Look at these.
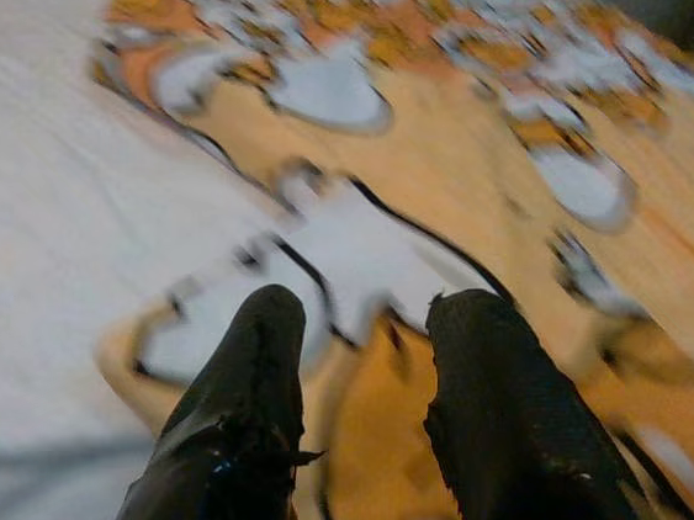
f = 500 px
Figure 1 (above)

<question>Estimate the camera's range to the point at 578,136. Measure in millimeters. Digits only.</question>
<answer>529</answer>
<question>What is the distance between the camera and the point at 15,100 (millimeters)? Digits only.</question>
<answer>487</answer>
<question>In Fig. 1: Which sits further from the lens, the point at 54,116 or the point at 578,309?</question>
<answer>point at 54,116</answer>
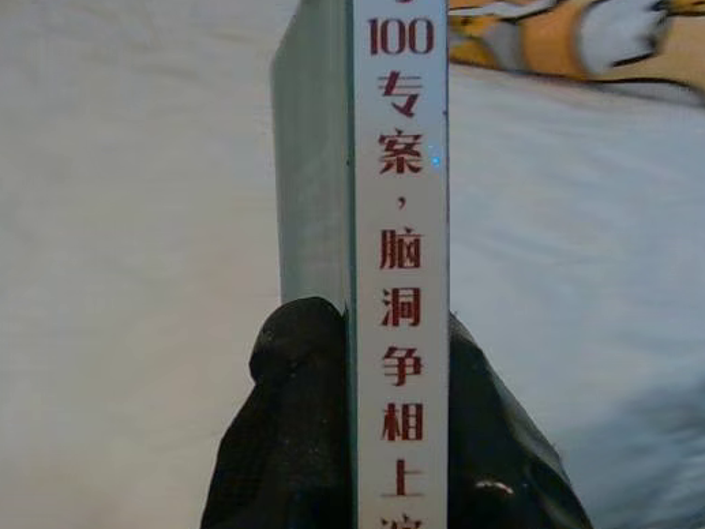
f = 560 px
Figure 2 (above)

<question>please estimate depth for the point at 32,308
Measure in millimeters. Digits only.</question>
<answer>354</answer>
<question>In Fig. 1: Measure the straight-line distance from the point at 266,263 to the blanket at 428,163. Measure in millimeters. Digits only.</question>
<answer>154</answer>
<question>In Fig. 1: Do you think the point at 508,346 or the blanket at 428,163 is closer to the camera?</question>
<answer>point at 508,346</answer>
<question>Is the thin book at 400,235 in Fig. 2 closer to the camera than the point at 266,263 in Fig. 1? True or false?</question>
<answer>True.</answer>
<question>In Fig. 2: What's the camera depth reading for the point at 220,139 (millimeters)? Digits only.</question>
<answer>517</answer>
